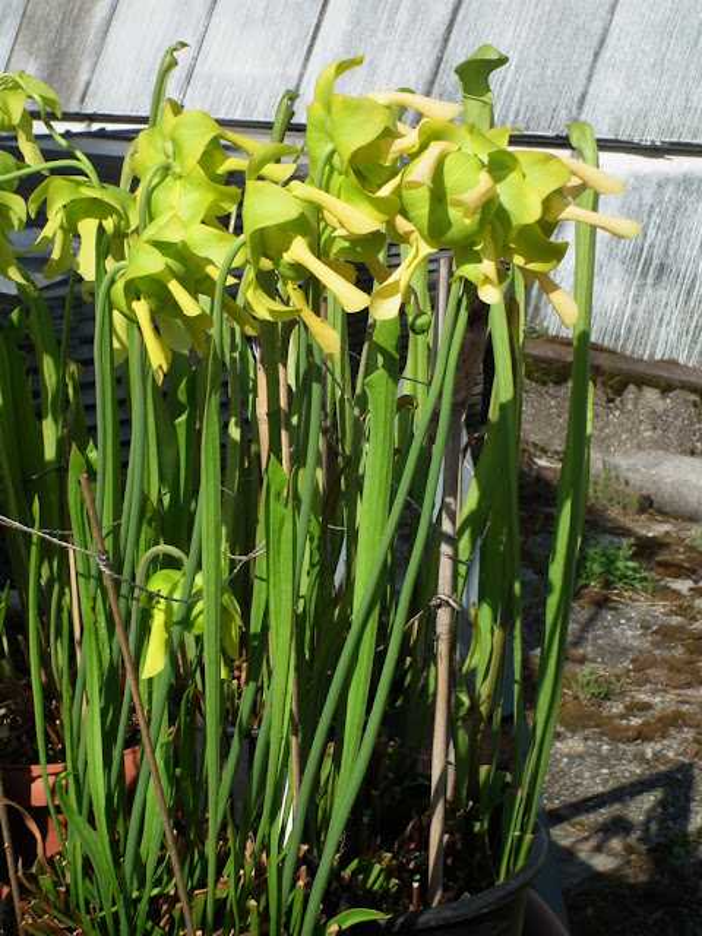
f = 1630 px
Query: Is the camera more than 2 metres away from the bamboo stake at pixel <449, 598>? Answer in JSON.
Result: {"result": false}
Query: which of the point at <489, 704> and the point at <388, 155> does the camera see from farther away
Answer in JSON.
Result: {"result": "point at <489, 704>"}
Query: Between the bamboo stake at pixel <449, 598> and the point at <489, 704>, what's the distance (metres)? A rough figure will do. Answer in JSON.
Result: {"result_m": 0.2}
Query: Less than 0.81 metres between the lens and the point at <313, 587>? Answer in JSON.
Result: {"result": false}
